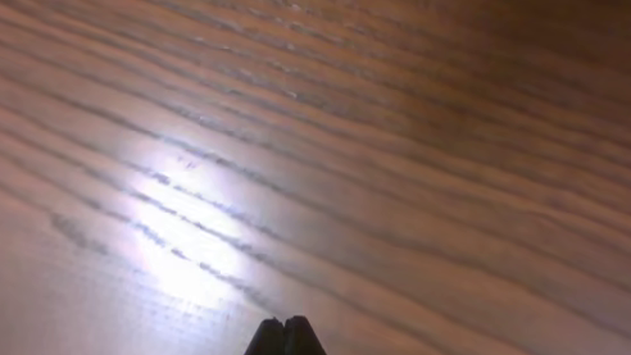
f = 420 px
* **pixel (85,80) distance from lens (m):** 0.146
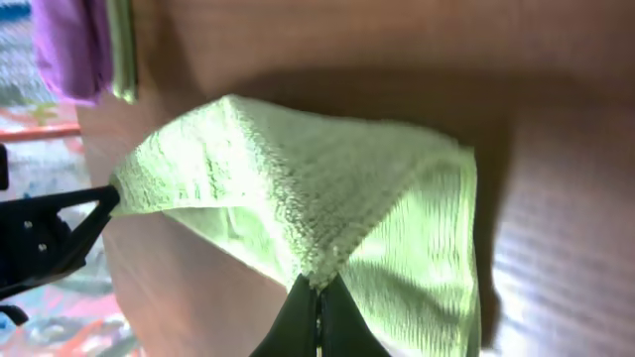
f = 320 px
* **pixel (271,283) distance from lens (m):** 0.247
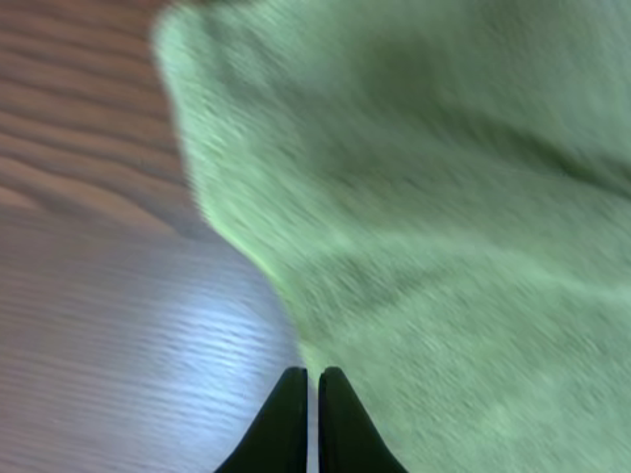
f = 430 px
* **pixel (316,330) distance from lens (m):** 0.187
